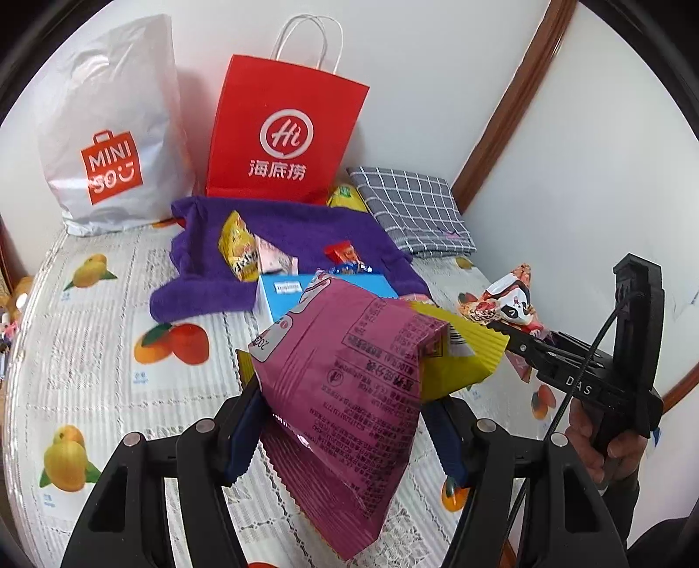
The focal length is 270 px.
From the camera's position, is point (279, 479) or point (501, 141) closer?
point (279, 479)

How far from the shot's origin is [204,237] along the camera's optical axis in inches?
13.64

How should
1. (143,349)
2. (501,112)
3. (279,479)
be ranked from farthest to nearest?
(501,112) > (143,349) > (279,479)

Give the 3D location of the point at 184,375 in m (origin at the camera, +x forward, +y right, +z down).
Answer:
(0.213, -0.149, 0.067)

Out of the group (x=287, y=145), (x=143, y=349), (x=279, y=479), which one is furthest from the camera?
(x=287, y=145)

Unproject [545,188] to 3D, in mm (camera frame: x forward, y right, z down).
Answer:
(519, 534, -306)

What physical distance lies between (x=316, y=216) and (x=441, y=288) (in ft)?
0.86

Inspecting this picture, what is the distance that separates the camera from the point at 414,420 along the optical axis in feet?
0.26

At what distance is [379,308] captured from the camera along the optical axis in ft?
0.32

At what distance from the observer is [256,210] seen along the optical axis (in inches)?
16.18

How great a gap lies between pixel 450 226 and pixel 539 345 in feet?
1.81

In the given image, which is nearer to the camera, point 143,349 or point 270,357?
point 270,357

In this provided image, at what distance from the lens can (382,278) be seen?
328mm

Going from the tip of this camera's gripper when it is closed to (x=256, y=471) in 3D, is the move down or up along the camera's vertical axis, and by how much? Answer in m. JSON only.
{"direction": "down", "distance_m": 0.100}

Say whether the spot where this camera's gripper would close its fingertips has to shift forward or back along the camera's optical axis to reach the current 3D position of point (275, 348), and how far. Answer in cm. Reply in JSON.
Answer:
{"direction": "back", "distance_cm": 3.0}

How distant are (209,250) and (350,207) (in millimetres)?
282

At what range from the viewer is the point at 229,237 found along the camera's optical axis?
0.30 meters

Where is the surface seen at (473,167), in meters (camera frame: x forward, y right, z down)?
(0.657, 0.382, -0.403)

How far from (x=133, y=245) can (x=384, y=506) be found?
0.41 meters

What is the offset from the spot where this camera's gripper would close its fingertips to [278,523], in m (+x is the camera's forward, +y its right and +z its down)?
(0.022, -0.050, 0.136)

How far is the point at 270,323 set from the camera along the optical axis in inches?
8.98

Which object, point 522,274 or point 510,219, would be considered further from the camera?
point 510,219

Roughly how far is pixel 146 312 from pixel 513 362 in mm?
370

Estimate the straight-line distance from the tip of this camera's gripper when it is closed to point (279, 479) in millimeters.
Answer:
128

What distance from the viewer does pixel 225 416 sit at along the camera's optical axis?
7.7 centimetres

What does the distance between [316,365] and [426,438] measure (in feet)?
0.73

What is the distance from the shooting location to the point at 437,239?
554 mm
